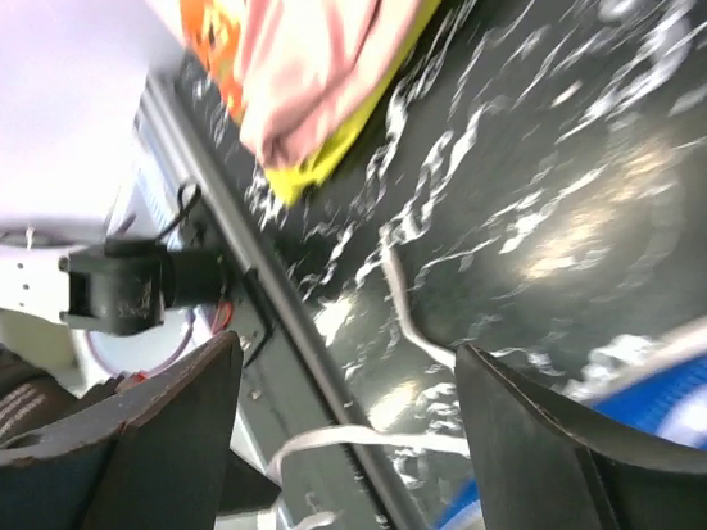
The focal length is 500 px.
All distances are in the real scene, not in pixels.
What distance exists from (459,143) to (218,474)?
0.261m

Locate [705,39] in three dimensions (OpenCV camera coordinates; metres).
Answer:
(0.159, -0.102, 0.231)

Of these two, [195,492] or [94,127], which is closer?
[195,492]

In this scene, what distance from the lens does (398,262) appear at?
1.202 ft

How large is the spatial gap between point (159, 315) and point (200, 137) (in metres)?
0.221

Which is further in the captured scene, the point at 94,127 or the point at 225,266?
the point at 94,127

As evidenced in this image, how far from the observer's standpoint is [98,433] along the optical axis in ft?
0.253

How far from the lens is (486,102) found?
1.019ft

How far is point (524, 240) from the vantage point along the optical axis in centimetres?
29.6

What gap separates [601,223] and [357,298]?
7.50 inches

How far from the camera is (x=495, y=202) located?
12.13 inches

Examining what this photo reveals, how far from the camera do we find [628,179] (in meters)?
0.255

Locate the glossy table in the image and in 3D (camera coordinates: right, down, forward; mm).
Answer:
(601, 218), at (130, -24, 264)

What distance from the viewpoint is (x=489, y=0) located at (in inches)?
12.10

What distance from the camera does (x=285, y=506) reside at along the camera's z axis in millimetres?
472

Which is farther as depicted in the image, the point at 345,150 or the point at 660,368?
the point at 345,150

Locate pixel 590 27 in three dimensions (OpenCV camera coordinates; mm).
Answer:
(124, -124, 266)
